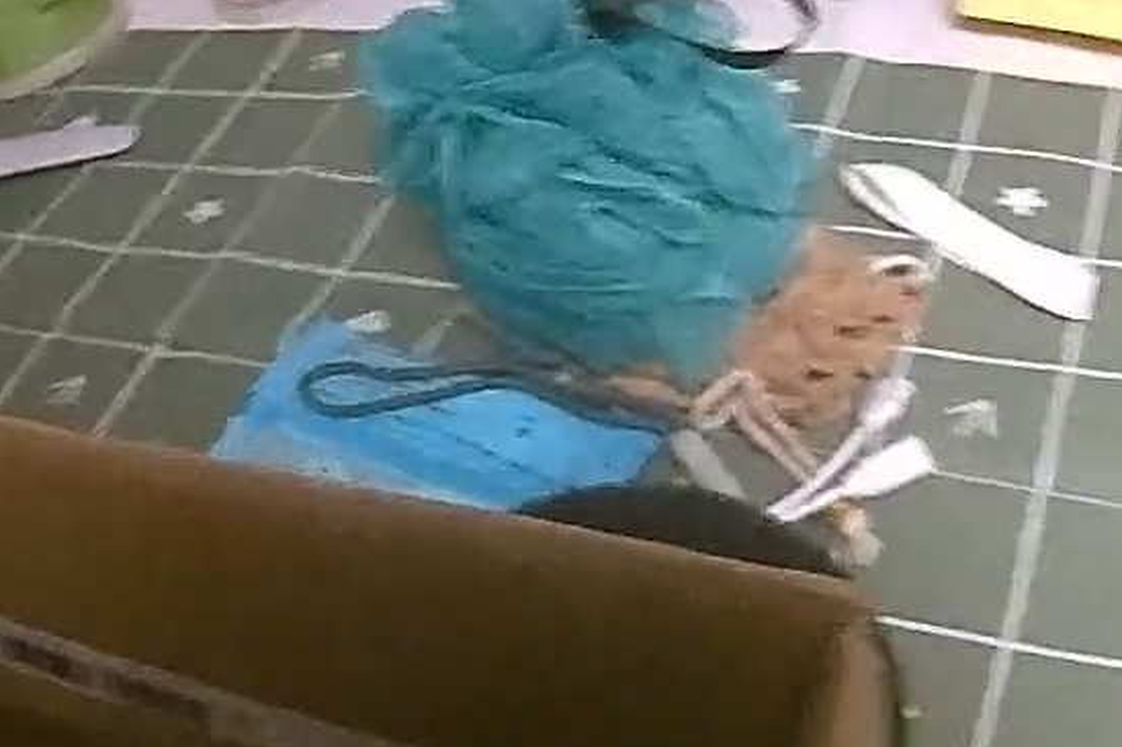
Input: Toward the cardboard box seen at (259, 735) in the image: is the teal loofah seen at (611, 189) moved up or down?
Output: down
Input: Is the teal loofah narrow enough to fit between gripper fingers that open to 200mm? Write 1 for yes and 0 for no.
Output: 1
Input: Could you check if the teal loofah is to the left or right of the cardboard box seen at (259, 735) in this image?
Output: right
